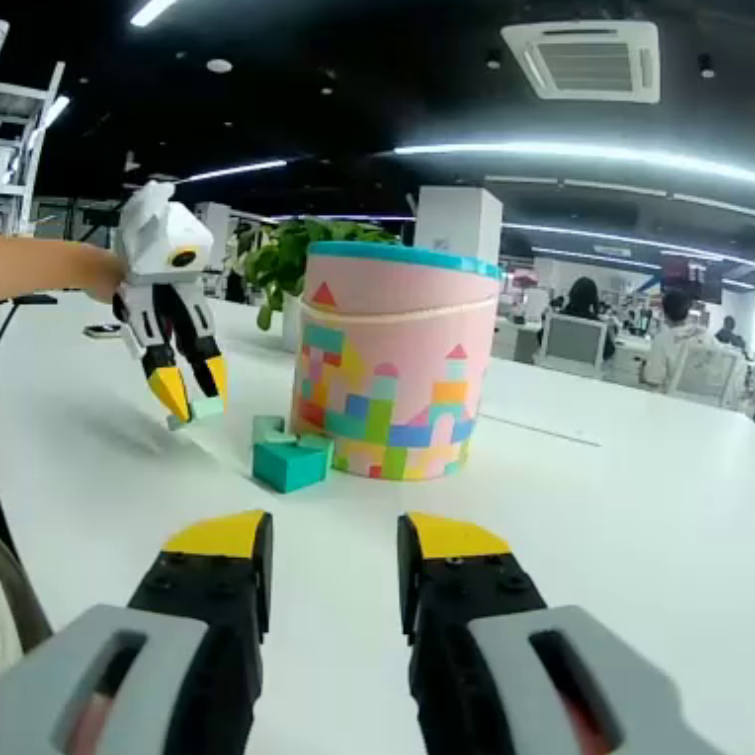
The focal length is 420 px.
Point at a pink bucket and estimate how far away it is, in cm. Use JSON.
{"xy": [394, 319], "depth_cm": 33.3}
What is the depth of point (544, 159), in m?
3.947
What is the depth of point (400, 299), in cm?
33.1
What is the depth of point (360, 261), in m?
0.340
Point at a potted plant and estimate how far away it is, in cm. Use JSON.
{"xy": [275, 265], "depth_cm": 82.8}
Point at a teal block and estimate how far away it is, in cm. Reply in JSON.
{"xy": [283, 467], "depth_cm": 31.1}
